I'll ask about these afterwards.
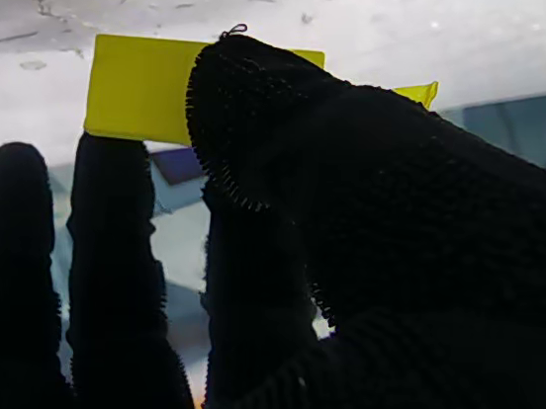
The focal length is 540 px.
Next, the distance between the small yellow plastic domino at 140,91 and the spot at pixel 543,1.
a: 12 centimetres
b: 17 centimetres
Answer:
b
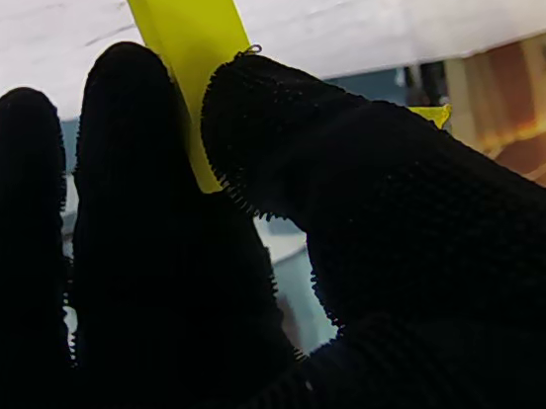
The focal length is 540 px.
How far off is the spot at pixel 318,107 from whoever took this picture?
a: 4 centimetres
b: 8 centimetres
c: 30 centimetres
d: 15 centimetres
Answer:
b
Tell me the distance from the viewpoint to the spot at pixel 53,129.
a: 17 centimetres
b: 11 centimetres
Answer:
b
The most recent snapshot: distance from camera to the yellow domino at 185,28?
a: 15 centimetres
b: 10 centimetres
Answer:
b
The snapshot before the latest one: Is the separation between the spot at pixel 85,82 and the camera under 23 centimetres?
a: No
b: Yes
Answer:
b
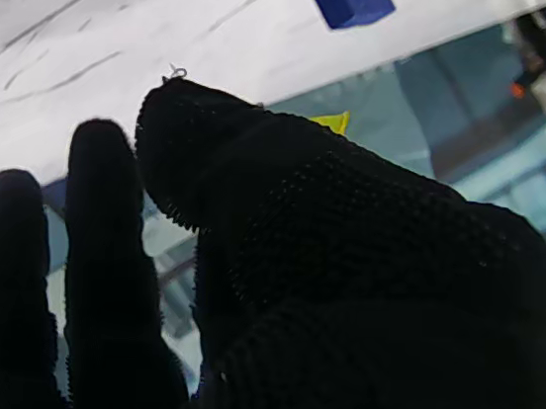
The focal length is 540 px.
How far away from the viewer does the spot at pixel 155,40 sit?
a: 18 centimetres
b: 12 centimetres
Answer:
a
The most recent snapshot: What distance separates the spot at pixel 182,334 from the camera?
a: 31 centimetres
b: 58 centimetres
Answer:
b
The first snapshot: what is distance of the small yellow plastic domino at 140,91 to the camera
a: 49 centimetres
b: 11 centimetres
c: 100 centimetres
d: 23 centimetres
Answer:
b
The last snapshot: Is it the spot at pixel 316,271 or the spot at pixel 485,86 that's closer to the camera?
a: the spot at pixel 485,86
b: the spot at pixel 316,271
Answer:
b
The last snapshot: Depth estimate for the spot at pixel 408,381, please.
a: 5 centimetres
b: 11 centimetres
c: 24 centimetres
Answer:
a
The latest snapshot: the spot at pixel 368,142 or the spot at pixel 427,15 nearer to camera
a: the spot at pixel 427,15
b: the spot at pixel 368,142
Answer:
a
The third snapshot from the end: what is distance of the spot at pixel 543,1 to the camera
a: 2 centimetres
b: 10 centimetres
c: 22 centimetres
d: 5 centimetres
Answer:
c
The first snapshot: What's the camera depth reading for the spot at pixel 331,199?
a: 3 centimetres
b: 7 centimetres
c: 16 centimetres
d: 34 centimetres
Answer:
b
